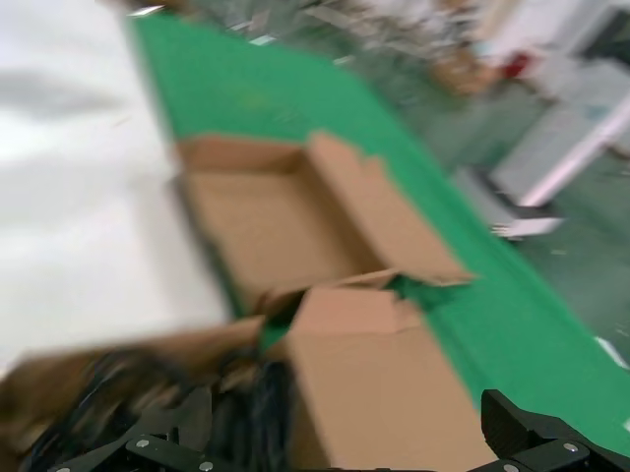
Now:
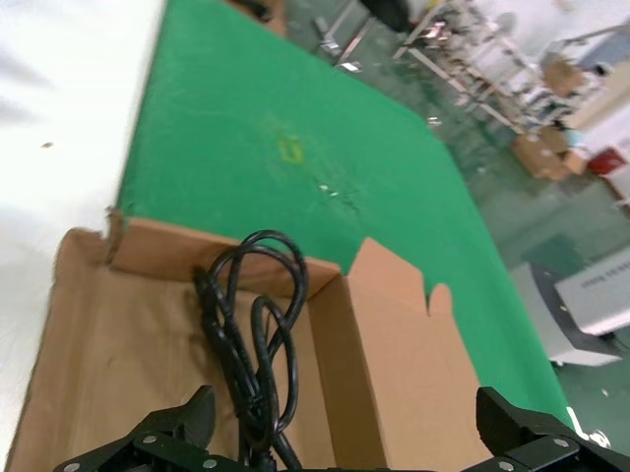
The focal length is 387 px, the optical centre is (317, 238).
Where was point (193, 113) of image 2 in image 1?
[184, 91]
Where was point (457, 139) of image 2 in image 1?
[378, 81]
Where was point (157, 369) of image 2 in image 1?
[232, 207]
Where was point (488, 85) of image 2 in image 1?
[386, 24]
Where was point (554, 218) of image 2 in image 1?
[481, 126]
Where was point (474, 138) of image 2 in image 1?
[393, 76]
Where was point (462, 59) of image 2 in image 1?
[355, 6]
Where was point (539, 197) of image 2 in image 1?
[466, 111]
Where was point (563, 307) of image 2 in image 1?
[498, 191]
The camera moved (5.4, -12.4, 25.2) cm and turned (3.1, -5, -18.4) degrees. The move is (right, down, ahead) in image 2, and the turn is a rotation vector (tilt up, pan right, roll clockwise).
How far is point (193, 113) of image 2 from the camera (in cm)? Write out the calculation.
Match in image 1: (184, 91)
Lens distortion: small
Without the rotation = (184, 91) rotated by (-3.1, 5, 18.4) degrees = (270, 89)
Parallax in x = 270 − 193 = 77 px
Pixels from centre = 270 − 317 = -47 px
Depth = (focal length × move right − pixels from centre × move ahead) ÷ parallax = (387 × 5.4 − (-47) × 25.2) ÷ 77 = (2089.8 − (-1184.4)) ÷ 77 = 3274.2 ÷ 77 = 42.5 cm
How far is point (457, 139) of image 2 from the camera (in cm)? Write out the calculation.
Match in image 1: (378, 81)
Lens distortion: small
Without the rotation = (378, 81) rotated by (-3.1, 5, 18.4) degrees = (455, 134)
Parallax in y = 134 − 139 = -5 px, too small to triangulate
Estimated depth ≈ 360.0 cm
